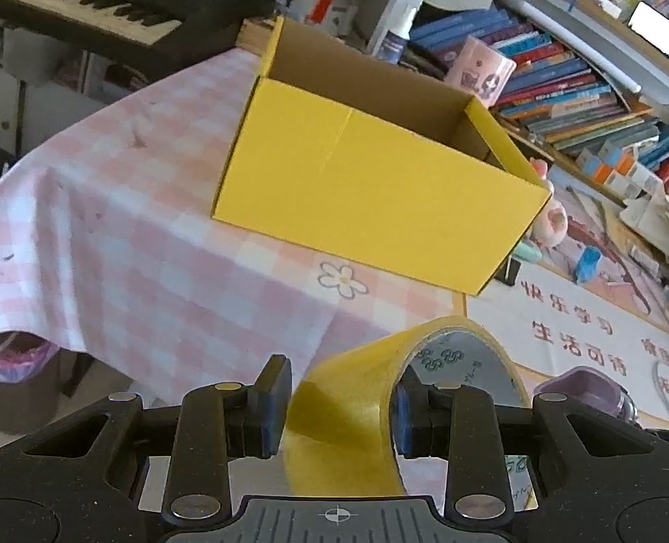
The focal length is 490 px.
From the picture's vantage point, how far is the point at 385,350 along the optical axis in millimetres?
126

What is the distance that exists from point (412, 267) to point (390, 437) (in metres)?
0.291

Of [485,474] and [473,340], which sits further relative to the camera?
[473,340]

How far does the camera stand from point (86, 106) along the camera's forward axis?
980mm

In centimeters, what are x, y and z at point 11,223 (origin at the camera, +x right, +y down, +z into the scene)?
(-27.0, -3.7, 33.9)

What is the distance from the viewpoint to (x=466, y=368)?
0.145 metres

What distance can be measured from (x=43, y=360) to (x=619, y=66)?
1.217m

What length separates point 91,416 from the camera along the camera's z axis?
0.274ft

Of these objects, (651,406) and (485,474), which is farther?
(651,406)

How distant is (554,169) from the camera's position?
2.756ft

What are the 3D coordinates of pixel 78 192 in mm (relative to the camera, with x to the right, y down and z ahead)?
(-190, -57, 321)

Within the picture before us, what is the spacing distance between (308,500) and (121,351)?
405 mm

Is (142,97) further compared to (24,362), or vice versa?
(24,362)

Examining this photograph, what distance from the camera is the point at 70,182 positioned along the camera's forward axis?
31.9 cm

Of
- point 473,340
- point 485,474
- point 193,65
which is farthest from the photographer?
point 193,65

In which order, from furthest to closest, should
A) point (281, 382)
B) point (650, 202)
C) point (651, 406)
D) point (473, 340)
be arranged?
point (650, 202) → point (651, 406) → point (473, 340) → point (281, 382)

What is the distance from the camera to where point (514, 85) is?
2.707ft

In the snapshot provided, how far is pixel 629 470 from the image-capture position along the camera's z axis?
6.3 centimetres

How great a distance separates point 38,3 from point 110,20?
127 millimetres

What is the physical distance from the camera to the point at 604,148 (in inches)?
32.66

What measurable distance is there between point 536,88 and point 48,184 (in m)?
0.829

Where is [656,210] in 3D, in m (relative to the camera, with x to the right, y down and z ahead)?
(0.621, -0.111, 0.781)

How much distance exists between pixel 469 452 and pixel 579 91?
0.928 metres
